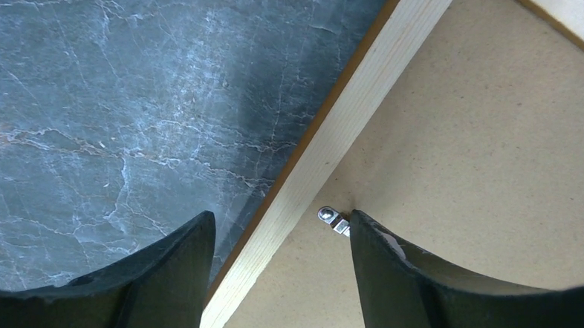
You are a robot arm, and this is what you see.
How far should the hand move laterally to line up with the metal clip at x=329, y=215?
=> Best guess: 1 inch to the right.
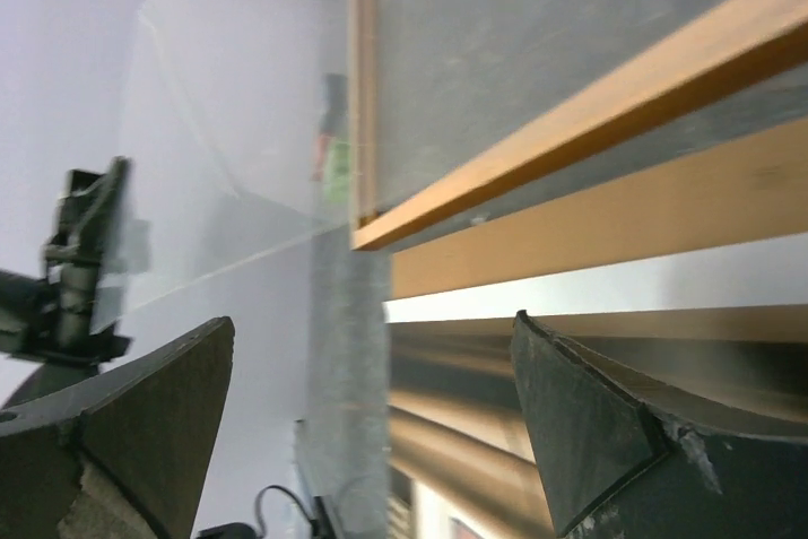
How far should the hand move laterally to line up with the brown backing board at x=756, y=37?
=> Best guess: 4 inches to the right.
